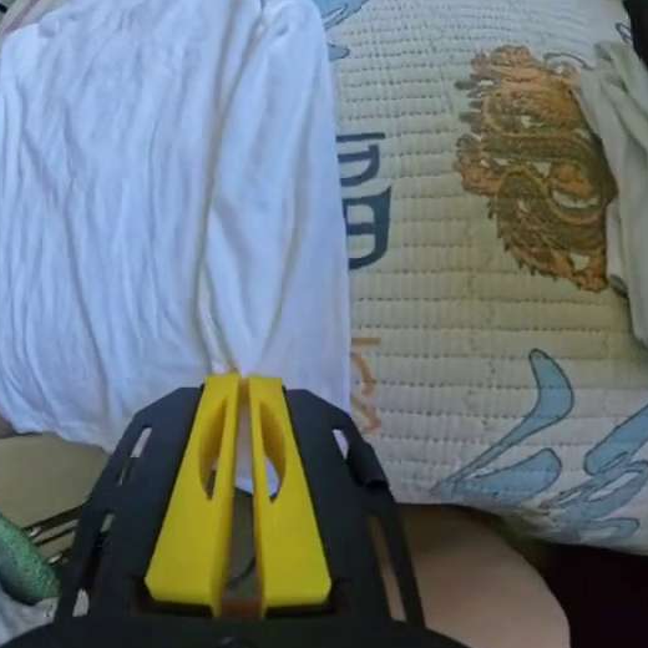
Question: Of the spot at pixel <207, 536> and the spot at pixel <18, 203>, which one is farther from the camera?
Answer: the spot at pixel <18, 203>

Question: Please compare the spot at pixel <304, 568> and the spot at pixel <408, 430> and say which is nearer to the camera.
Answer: the spot at pixel <304, 568>

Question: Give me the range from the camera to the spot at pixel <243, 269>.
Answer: 0.198 m

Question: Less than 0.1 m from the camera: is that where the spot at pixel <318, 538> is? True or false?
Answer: true

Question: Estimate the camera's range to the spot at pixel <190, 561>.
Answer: 0.053 m

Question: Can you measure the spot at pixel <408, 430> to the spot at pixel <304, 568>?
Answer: 0.129 m

